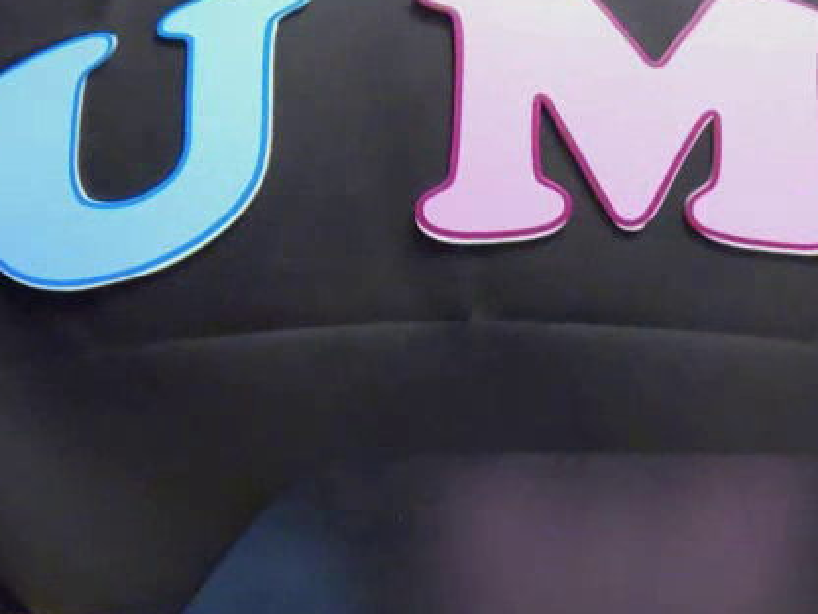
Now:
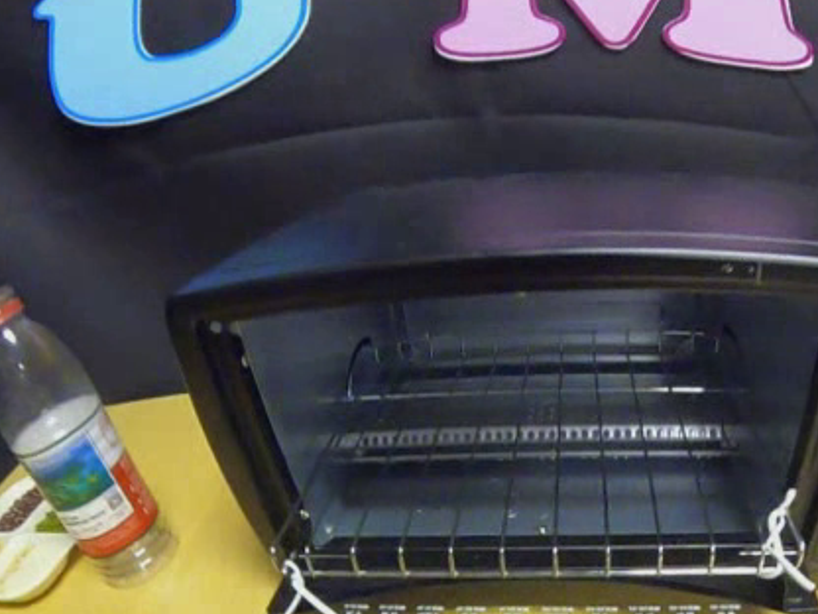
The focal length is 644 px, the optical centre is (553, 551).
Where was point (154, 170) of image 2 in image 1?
[92, 352]
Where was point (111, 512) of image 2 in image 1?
out of view
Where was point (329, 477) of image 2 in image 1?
out of view
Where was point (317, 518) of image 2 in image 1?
out of view
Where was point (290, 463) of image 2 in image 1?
out of view
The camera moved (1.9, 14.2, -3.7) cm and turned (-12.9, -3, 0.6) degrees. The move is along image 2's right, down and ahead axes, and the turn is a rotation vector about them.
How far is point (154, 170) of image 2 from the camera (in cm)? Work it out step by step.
Match in image 1: (92, 352)
Lens distortion: too large to triangulate
Estimated depth ~ 41.7 cm
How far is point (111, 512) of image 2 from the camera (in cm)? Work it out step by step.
Match in image 1: out of view, so can't triangulate
Estimated depth ~ 30.4 cm
